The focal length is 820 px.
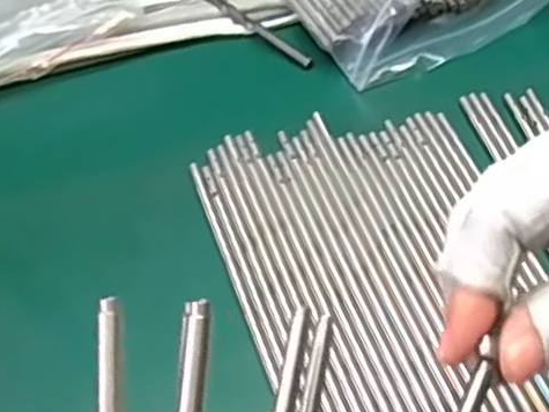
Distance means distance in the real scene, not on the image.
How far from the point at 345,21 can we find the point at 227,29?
7.8 cm

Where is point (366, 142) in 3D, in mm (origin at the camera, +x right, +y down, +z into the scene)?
(53, -36, 470)

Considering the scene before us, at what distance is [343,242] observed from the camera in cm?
43.0

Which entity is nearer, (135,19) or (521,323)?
(521,323)

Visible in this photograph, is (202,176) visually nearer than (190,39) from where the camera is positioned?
Yes

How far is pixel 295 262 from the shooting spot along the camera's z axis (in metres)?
0.43

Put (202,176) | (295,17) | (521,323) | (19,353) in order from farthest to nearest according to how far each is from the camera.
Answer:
(295,17) > (202,176) > (19,353) > (521,323)

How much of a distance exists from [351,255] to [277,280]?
0.04 meters

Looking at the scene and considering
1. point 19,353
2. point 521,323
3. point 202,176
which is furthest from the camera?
point 202,176

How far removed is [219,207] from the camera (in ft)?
1.48

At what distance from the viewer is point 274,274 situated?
424 mm

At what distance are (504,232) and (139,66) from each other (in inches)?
13.65

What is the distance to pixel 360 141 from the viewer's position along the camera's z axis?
472 millimetres

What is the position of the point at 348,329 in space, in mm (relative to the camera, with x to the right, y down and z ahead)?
(37, 61, 401)

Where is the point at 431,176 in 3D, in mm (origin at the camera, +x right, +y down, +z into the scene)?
(87, -16, 449)

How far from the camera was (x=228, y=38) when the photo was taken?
1.724ft

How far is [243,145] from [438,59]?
0.440ft

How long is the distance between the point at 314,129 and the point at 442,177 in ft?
0.26

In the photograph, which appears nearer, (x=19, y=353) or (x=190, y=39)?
(x=19, y=353)

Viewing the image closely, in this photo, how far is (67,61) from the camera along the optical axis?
1.709ft

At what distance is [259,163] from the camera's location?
46.6cm

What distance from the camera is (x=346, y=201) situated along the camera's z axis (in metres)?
0.44

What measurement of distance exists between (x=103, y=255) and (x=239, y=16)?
0.18 m
